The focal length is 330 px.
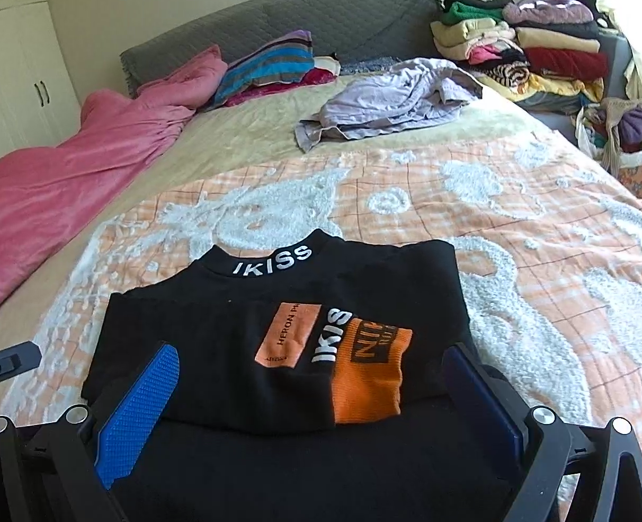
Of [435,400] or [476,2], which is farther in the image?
[476,2]

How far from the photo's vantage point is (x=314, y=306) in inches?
11.59

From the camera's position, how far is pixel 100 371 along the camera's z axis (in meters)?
0.273

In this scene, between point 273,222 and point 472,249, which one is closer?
point 472,249

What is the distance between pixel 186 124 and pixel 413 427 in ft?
5.518

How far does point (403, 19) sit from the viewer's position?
1.489 metres

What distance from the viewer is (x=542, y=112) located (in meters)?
1.178

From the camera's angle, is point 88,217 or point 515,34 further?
point 515,34

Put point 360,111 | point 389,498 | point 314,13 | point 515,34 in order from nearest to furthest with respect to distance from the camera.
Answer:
point 389,498, point 360,111, point 515,34, point 314,13

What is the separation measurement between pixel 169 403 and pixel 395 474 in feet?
0.612

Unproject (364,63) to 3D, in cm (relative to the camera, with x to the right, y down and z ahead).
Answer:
(25.4, -112.0, 160.1)

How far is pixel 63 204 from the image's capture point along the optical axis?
2.141 feet

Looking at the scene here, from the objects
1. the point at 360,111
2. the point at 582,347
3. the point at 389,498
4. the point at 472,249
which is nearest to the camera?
the point at 389,498

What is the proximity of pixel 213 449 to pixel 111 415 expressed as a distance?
0.175 metres

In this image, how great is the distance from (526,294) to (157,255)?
497 millimetres

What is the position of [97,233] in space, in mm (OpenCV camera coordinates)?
(-456, -55, 550)

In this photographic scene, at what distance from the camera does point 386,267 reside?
316mm

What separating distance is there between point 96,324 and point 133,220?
0.272 metres

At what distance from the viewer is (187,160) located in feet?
2.904

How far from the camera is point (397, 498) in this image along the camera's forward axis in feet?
0.508

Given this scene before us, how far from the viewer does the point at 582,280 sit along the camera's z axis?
257mm

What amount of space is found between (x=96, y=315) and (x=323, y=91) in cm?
125.0

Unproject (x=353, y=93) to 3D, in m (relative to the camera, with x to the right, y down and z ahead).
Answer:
(0.085, -0.422, 0.741)
